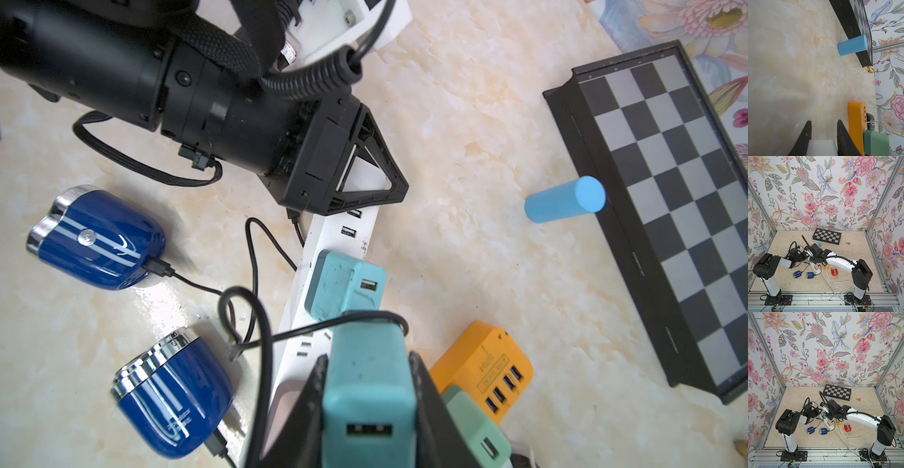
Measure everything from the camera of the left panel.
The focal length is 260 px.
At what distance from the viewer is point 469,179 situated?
272mm

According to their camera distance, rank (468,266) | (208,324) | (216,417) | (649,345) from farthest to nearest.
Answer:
(649,345) > (468,266) > (208,324) > (216,417)

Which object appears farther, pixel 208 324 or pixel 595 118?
pixel 595 118

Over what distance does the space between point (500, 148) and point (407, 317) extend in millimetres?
196

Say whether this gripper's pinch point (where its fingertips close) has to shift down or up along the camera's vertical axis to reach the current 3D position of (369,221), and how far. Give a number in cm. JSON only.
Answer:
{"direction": "up", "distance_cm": 5.3}

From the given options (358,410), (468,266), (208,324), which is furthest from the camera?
(468,266)

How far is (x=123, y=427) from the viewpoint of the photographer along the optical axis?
0.189 metres

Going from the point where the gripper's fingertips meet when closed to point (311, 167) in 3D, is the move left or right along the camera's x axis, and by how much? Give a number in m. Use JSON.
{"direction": "left", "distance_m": 0.029}

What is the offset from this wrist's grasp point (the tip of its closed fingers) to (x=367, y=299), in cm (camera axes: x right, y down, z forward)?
(0.1, -0.9, 6.4)

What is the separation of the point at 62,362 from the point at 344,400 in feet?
0.825

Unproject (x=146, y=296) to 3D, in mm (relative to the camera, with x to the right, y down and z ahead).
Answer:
(-171, 53, 205)

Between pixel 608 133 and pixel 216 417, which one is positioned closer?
pixel 216 417

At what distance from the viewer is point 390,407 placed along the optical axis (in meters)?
0.068

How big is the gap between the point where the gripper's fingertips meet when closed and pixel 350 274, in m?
0.067

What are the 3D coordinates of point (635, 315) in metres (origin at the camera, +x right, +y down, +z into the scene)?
(0.289, 0.090, 0.279)

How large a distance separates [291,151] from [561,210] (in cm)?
24.3

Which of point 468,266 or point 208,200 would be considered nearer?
point 208,200

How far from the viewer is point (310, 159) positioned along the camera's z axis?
5.40 inches

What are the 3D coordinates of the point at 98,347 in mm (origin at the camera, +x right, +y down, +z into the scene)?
(-199, 86, 194)

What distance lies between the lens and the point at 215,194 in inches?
8.89

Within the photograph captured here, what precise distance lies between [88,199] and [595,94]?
1.493ft

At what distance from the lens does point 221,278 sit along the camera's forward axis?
0.709 ft

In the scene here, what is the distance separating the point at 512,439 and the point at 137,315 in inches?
13.04

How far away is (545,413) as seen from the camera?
0.244 m

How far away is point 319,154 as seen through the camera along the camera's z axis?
14.0 cm

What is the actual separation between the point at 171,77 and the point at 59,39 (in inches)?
1.31

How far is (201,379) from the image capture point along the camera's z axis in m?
0.179
